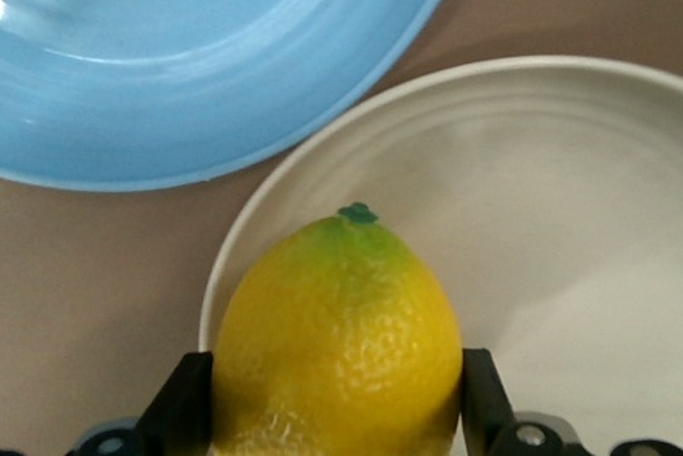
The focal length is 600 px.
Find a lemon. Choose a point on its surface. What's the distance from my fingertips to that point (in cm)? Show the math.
Where the fingertips would meet: pixel (337, 371), depth: about 16.4 cm
Lemon: pixel (336, 371), depth: about 12.4 cm
Forward = object depth - fingertip depth = 12.4 - 16.4 = -4.0 cm
Right of the fingertips: about 0.2 cm
Down from the fingertips: about -1.5 cm
Total distance = sqrt(forward^2 + right^2 + down^2) = sqrt((-4.0)^2 + 0.2^2 + (-1.5)^2) = 4.3 cm
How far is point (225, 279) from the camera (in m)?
0.178
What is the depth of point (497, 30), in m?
0.164
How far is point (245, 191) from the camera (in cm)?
18.2
